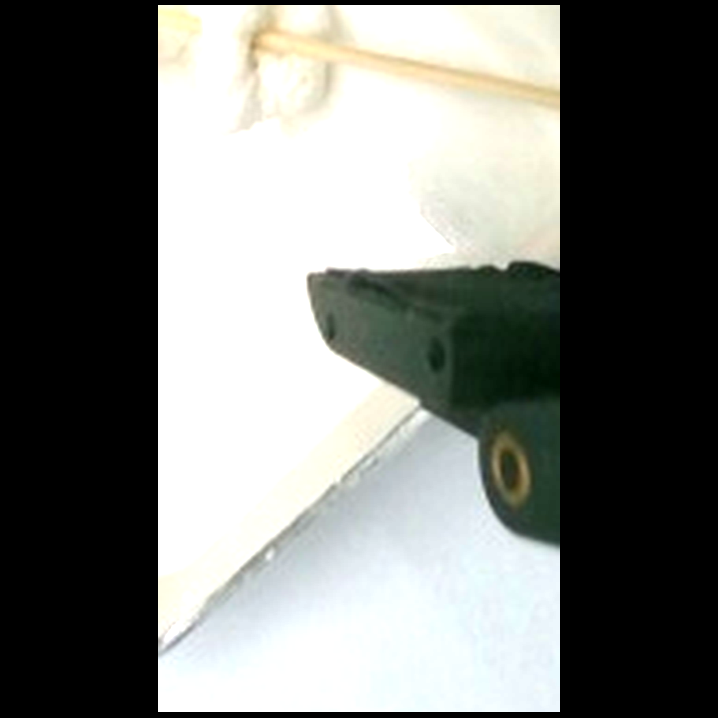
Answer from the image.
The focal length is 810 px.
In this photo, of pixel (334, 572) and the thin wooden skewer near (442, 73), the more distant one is pixel (334, 572).
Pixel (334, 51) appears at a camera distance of 12 centimeters.
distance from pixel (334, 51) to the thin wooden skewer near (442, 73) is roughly 2 centimeters
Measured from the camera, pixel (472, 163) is 12 centimeters away.
